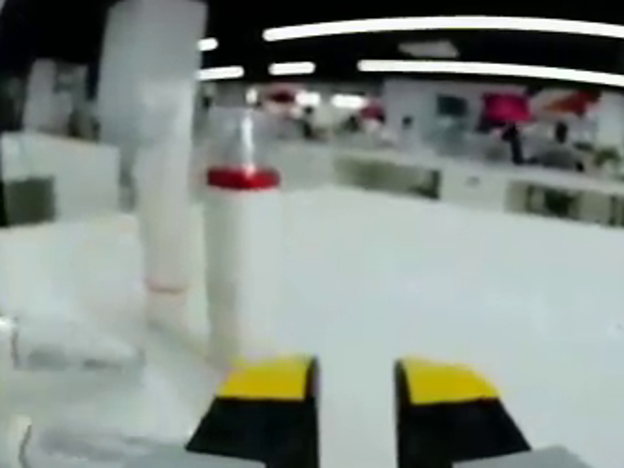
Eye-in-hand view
> camera to point (248,201) distance pls
22.6 cm.
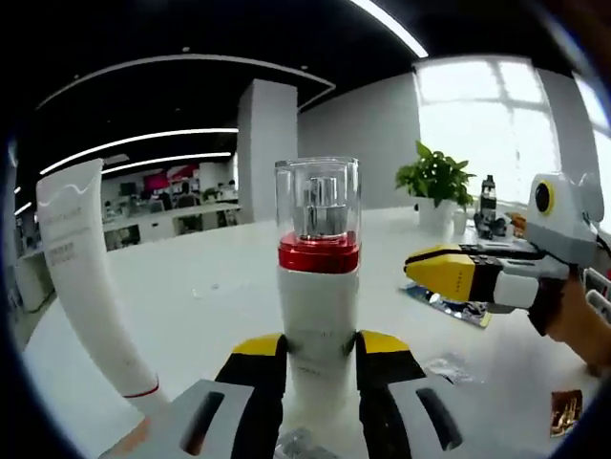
> camera to point (424,161) distance pls
76.0 cm.
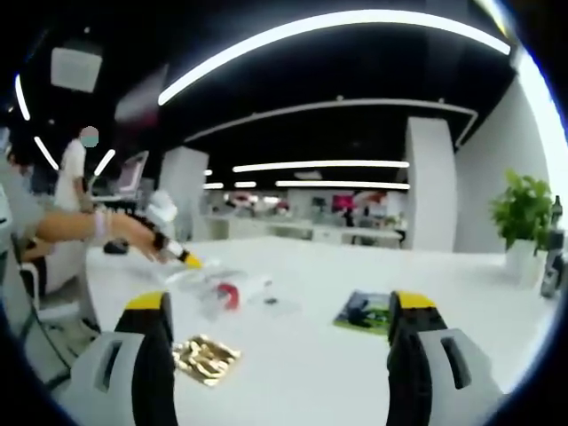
> camera to point (253,79) distance pls
235.4 cm.
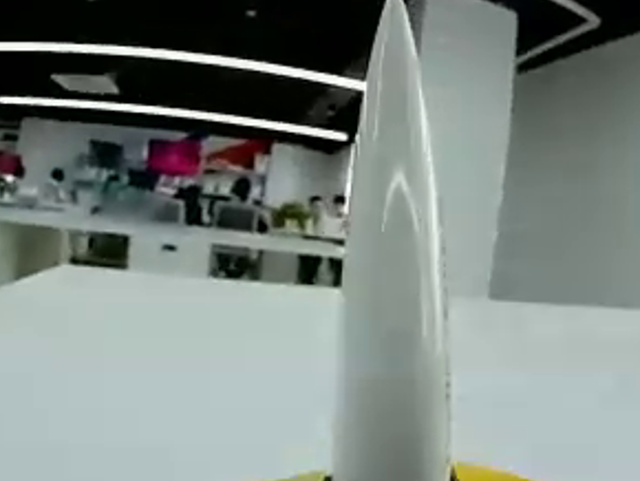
> camera to point (263,170) distance pls
522.9 cm.
